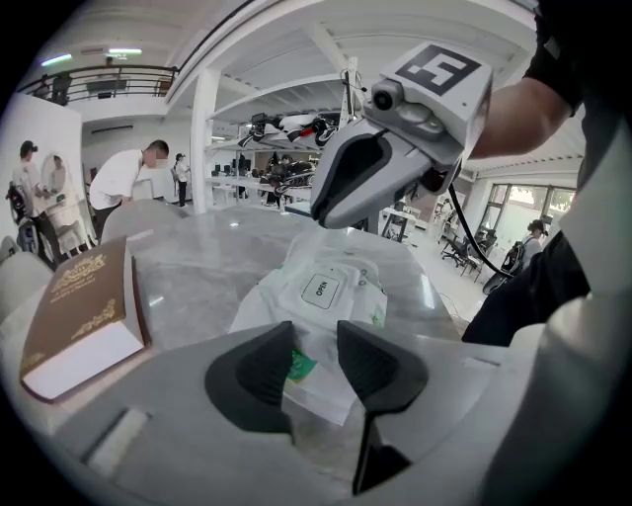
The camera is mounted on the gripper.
Query: In this picture, how far from the camera is the point at (x=204, y=205)?
Result: 197 cm.
Query: Need the closer of the point at (x=179, y=213) and the point at (x=271, y=262) to the camera.
Result: The point at (x=271, y=262).
Query: Tell me the distance from the viewpoint to the point at (x=374, y=220).
Result: 106 cm.
Query: What's the camera's distance to the point at (x=311, y=138)?
Result: 87 cm.
Query: which of the point at (x=239, y=242) and the point at (x=297, y=232) does the camera see from farther away
Result: The point at (x=297, y=232).
